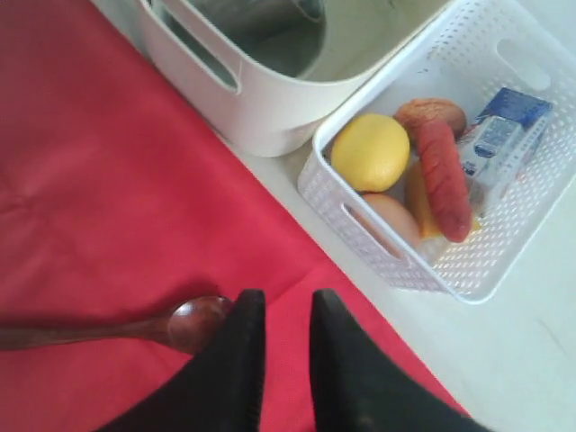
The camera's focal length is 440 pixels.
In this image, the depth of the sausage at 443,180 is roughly 12.5 in.
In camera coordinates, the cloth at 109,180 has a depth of 12.6 in.
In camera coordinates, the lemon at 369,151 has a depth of 12.6 in.
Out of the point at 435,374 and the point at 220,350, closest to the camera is the point at 220,350.
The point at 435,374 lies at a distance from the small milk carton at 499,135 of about 7.5 in.
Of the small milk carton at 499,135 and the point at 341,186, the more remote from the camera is the small milk carton at 499,135.
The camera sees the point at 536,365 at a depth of 14.2 in.
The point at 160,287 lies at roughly 12.3 in from the camera.
